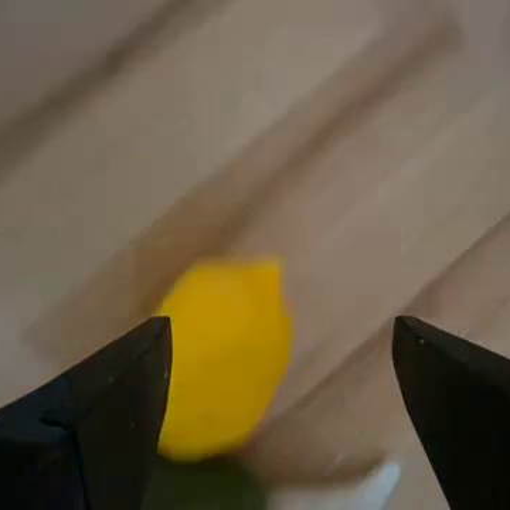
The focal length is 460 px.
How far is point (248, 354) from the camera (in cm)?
15.2
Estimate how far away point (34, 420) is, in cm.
6.0
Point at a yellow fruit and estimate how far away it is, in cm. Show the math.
Position in the image: (224, 309)
Endpoints: (223, 262), (225, 451)
Apparent size = √((225 - 223)² + (451 - 262)²) = 189 px
Real size ≈ 6.6 cm
Depth = focal length · real size / apparent size = 460 · 6.6 / 189 = 16.1 cm
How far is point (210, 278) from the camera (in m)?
0.154
